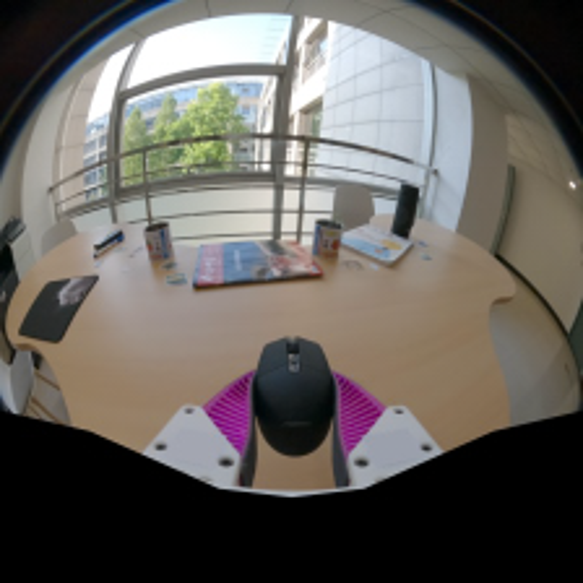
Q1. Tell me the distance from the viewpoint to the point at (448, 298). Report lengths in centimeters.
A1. around 47.5 centimeters

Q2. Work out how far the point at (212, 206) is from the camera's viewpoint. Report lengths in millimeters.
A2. around 1723 millimeters

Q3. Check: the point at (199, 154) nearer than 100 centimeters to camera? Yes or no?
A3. no

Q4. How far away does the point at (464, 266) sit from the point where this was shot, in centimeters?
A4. around 66.0 centimeters

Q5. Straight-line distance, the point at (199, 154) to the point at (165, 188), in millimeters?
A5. around 397 millimeters

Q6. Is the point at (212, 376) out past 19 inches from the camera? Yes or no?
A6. no

